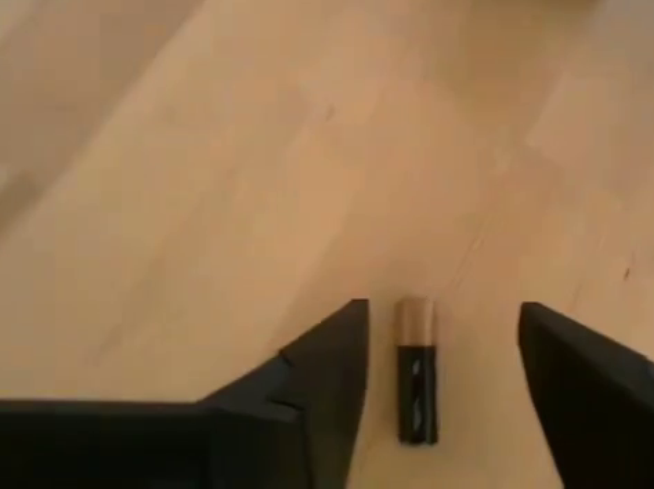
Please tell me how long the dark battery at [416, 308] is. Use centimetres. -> 5cm
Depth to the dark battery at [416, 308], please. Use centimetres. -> 16cm
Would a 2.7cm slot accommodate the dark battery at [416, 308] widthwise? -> yes
